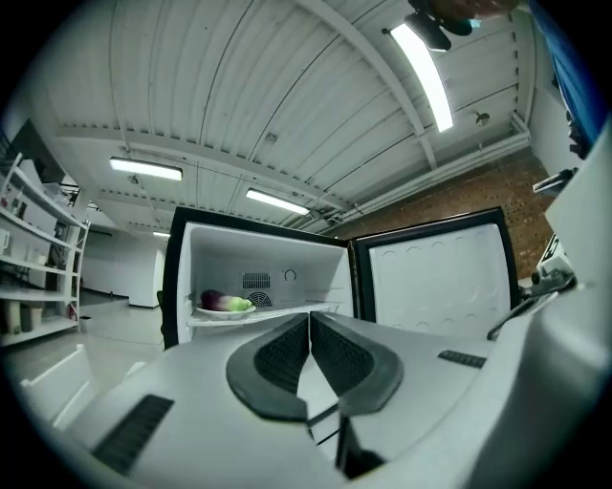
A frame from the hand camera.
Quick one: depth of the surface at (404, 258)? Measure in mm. around 308 millimetres
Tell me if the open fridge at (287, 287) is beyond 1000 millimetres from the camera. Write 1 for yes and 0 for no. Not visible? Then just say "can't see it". 0
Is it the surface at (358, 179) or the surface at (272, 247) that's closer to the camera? the surface at (272, 247)
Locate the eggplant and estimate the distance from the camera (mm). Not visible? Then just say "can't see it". (225, 304), 232 millimetres
